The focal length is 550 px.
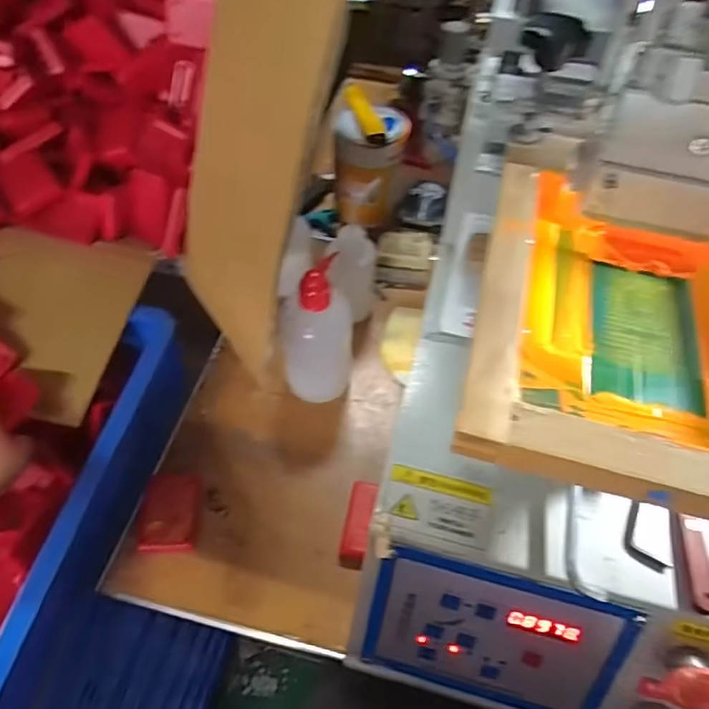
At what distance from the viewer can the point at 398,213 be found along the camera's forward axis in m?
0.84

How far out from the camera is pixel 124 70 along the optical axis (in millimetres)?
673

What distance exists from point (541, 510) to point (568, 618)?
0.252 feet

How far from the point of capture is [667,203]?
347 mm

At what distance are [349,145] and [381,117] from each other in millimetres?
57

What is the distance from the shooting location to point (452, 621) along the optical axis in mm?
427

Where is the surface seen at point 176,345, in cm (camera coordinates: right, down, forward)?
(-22.3, -1.1, 69.1)

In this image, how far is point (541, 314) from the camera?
0.35 m

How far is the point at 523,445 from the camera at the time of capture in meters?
0.27

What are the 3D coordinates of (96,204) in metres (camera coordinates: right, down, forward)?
(-0.308, -0.179, 0.660)

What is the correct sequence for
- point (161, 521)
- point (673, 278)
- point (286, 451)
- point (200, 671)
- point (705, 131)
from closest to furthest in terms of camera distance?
point (705, 131)
point (673, 278)
point (161, 521)
point (286, 451)
point (200, 671)

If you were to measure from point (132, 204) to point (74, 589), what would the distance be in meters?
0.43

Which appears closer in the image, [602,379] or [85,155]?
[602,379]

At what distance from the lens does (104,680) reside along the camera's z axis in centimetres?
60.1

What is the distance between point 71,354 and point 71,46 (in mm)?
399

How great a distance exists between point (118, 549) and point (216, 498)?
4.20 inches

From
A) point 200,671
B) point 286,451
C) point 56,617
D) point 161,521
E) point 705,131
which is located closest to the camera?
point 705,131

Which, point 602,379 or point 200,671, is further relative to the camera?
point 200,671

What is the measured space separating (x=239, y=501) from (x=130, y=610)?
0.617 ft

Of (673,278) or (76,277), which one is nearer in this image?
(673,278)

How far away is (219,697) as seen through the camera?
1060mm

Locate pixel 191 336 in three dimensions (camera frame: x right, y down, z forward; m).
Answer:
(-0.210, -0.023, 0.712)

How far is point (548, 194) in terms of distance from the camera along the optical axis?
400 mm
